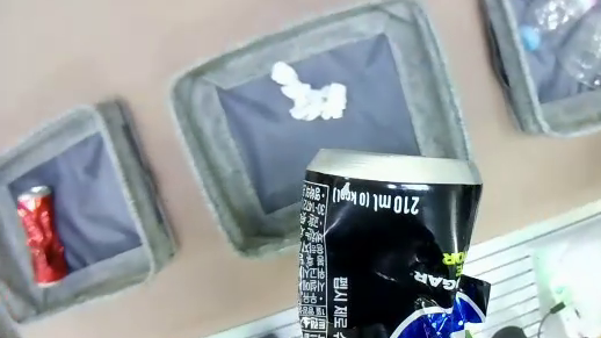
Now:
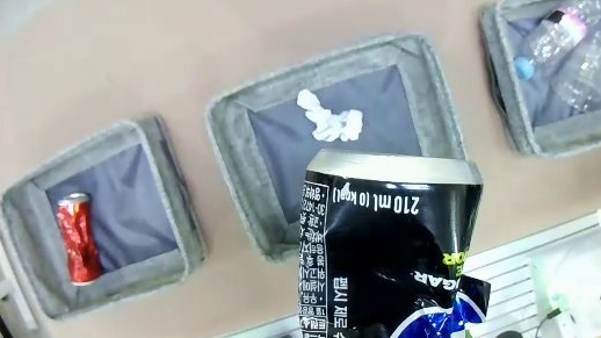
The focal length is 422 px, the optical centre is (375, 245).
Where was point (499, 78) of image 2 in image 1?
[501, 48]
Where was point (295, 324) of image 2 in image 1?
[279, 323]
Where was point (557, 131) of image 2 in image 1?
[565, 109]
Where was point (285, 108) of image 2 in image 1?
[259, 84]
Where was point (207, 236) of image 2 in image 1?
[175, 230]
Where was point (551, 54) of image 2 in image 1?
[558, 23]
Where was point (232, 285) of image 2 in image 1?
[206, 283]
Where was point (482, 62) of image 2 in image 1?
[481, 30]
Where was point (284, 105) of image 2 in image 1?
[258, 80]
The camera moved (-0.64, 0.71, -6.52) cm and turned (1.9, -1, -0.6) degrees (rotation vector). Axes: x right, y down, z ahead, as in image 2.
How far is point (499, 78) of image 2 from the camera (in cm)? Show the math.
Same point in image 1: (501, 48)
Lens distortion: too large to triangulate
Depth by eye ≈ 51.3 cm
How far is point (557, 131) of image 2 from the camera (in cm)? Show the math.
Same point in image 1: (565, 109)
Lens distortion: too large to triangulate
Depth by eye ≈ 56.8 cm
